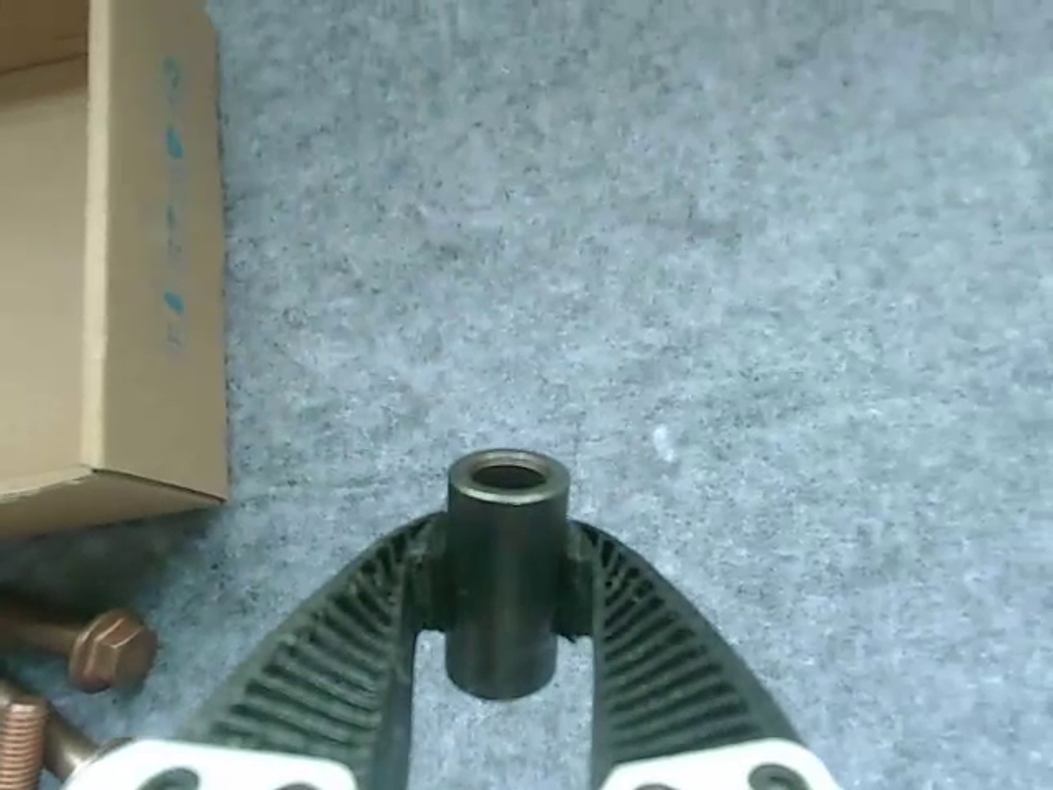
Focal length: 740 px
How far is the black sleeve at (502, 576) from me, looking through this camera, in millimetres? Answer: It's about 109 millimetres away.
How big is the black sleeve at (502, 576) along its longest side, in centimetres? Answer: I'd guess 3.9 centimetres.
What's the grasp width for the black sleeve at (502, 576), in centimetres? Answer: Around 1.8 centimetres across.
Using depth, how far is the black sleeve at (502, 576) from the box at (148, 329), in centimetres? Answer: Straight line: 11.1 centimetres.
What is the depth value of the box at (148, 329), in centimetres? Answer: Approximately 16.9 centimetres.
